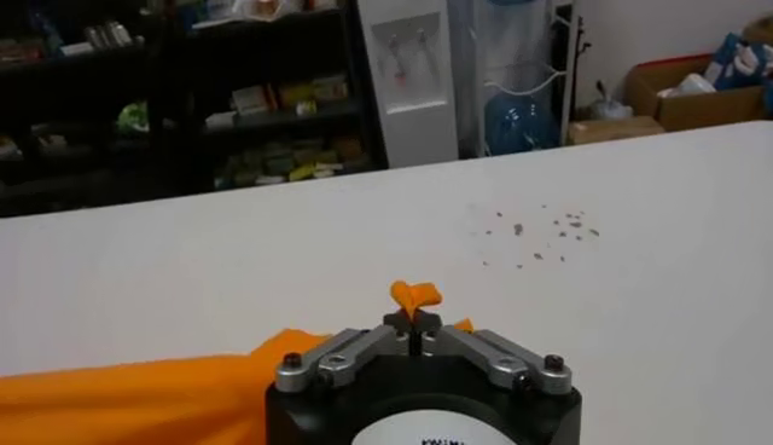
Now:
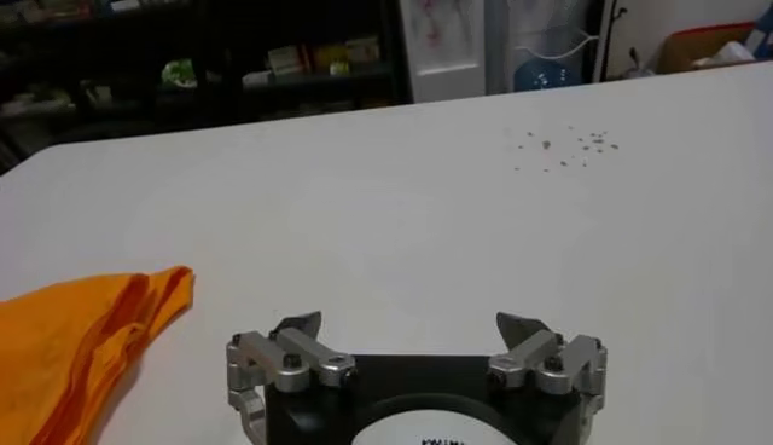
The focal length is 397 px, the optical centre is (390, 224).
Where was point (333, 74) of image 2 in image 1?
[300, 114]
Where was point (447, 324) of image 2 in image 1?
out of view
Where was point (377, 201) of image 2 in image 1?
[323, 309]
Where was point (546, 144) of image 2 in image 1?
[518, 228]
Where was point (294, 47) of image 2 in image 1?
[259, 87]
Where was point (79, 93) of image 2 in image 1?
[27, 139]
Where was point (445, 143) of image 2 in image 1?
[404, 225]
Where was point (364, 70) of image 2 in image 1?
[332, 110]
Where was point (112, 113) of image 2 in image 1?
[64, 161]
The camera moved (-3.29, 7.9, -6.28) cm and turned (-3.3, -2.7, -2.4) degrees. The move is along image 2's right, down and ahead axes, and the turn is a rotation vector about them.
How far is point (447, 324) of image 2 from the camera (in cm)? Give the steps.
Match in image 1: out of view, so can't triangulate
Depth: about 29.6 cm
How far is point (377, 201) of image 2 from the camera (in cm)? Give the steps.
Match in image 1: (323, 309)
Lens distortion: small
With the camera's turn undone = (323, 309) rotated by (3.3, 2.7, 2.4) degrees = (340, 282)
Shift in y = 282 - 201 = 81 px
Pixels from centre = 282 - 224 = 58 px
Depth = (focal length * move down - pixels from centre * move ahead) / shift = (397 * 7.9 - 58 * (-6.28)) / 81 = (3136.3 - (-364.24)) / 81 = 3500.54 / 81 = 43.2 cm
